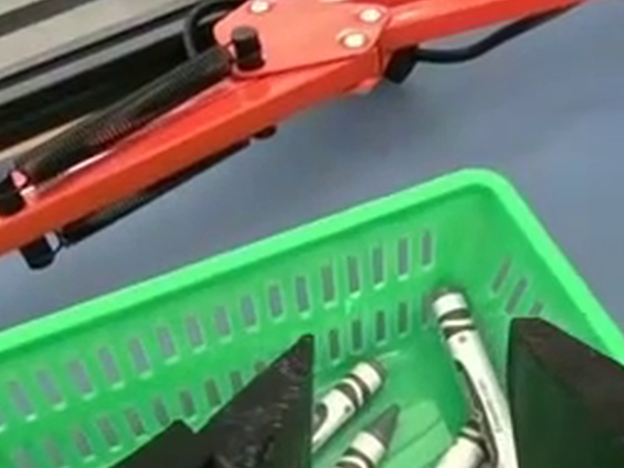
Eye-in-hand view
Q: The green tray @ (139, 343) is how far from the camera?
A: ~187mm
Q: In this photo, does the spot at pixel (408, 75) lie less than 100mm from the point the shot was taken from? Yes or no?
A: No
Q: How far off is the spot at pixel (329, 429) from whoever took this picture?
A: ~208mm
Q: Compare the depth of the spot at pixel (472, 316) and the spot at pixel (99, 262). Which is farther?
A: The spot at pixel (99, 262)
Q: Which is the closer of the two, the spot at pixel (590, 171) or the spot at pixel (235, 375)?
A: The spot at pixel (235, 375)
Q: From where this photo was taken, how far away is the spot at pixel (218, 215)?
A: ~266mm
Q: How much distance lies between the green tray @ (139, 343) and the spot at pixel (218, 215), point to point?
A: ~86mm
